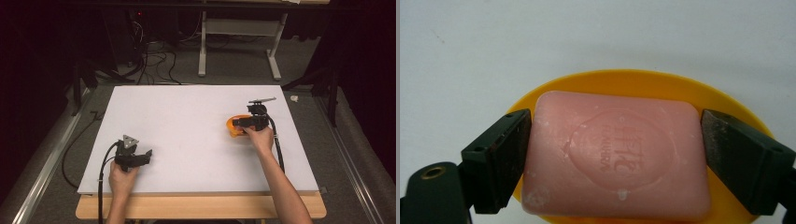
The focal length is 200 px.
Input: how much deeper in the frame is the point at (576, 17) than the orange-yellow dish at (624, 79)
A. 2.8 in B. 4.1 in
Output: B
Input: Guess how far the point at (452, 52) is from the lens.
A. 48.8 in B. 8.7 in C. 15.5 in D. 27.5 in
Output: B
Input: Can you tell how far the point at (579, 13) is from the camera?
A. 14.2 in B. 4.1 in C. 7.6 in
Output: C
